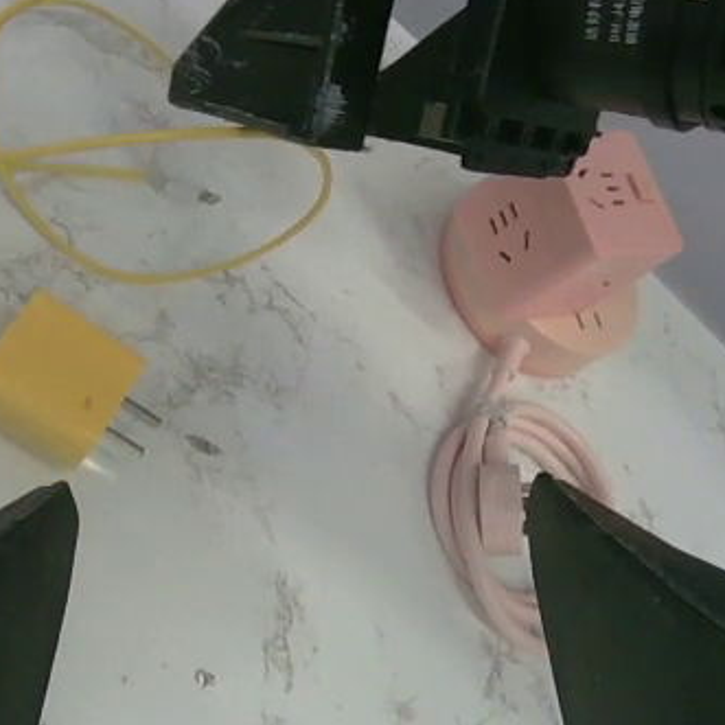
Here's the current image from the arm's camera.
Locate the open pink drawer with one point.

not found

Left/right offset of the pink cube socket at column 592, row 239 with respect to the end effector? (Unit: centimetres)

right: 11.0 centimetres

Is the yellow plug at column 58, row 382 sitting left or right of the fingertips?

left

